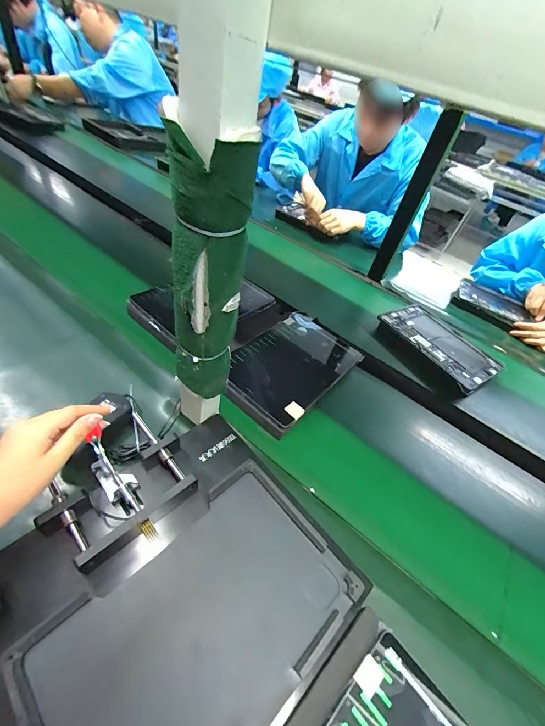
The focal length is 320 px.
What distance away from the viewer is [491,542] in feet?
1.47

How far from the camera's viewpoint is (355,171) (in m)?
1.18

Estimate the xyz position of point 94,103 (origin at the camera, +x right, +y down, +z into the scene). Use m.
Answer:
(-0.773, -1.129, 1.376)

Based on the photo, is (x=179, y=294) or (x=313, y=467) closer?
(x=179, y=294)

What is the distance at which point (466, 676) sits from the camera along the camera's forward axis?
0.32m

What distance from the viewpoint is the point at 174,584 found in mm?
320

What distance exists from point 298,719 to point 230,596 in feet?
0.35

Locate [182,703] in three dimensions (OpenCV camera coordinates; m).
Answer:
(-0.077, 0.289, 0.268)

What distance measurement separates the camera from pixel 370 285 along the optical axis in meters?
0.93

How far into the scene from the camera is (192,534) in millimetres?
353

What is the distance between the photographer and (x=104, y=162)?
117.3 cm

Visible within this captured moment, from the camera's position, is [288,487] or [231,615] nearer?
[231,615]

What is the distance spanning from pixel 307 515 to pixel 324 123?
1.33m

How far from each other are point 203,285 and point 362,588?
1.167ft

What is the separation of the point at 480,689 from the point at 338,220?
1.05 m

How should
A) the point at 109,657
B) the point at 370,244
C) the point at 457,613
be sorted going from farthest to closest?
the point at 370,244 > the point at 457,613 > the point at 109,657

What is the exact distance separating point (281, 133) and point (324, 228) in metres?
0.72

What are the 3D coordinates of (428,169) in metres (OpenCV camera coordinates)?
(0.363, -0.450, 0.738)

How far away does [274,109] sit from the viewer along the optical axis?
139.3 cm

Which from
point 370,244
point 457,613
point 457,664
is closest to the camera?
point 457,664

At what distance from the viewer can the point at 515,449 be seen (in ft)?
1.90

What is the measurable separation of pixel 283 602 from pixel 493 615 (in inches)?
10.37

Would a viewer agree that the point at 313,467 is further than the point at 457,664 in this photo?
Yes
